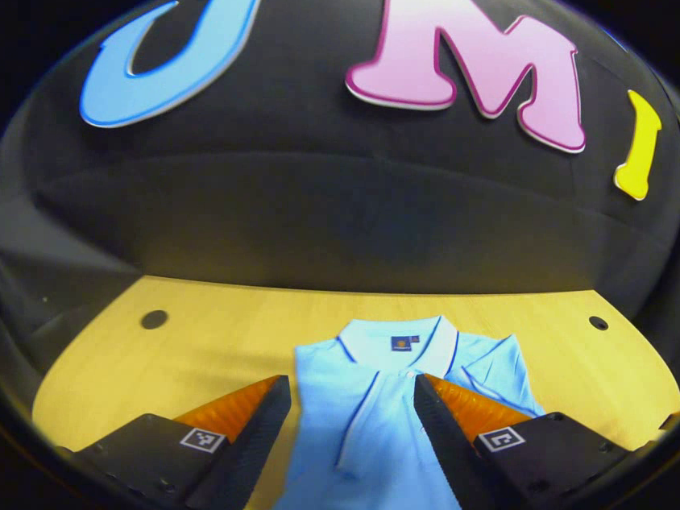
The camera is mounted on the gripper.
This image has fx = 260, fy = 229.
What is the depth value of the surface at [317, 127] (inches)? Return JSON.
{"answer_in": 10}

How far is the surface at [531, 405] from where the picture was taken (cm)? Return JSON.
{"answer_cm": 19}

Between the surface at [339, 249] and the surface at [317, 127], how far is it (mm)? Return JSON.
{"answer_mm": 182}

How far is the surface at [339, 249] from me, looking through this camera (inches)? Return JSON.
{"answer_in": 14}

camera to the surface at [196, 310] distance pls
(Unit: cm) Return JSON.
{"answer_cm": 35}

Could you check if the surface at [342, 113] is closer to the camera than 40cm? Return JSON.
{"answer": true}

